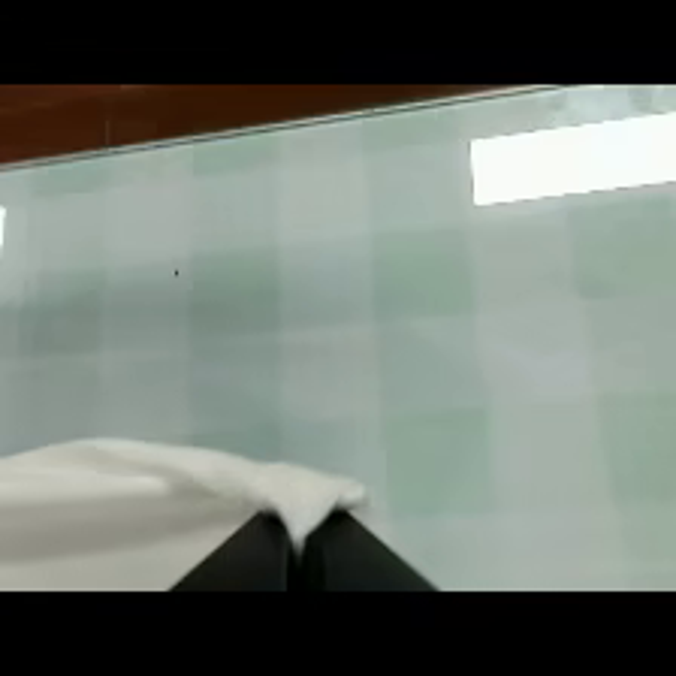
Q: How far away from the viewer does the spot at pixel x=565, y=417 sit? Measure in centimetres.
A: Somewhere near 25.0 centimetres.
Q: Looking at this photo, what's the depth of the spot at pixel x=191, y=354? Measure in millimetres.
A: Around 283 millimetres.
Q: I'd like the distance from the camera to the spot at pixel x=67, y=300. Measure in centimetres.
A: That's 30.1 centimetres.
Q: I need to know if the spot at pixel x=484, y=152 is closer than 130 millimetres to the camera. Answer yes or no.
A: No.
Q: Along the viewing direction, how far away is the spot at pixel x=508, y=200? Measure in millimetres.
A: I'd estimate 285 millimetres.
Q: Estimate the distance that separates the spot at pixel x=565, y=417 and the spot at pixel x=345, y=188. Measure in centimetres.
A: Best guess: 13.0 centimetres.
